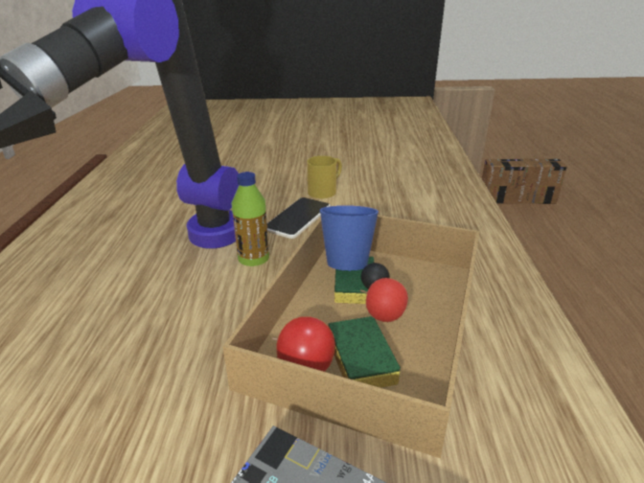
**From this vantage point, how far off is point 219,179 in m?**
Around 0.819 m.

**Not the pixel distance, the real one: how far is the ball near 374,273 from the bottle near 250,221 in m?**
Around 0.228 m.

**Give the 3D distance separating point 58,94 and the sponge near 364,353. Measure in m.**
Around 0.459 m.

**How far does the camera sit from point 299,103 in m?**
Around 1.734 m.

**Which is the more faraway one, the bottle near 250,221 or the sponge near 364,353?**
The bottle.

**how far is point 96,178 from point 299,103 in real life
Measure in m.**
Around 0.825 m.

